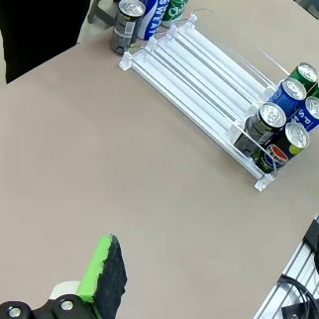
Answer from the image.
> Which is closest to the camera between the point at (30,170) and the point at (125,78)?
The point at (30,170).
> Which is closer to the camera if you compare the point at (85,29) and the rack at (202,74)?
The rack at (202,74).
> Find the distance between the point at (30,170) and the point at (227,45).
55.1 centimetres.
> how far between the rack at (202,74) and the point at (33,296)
54.8 centimetres.
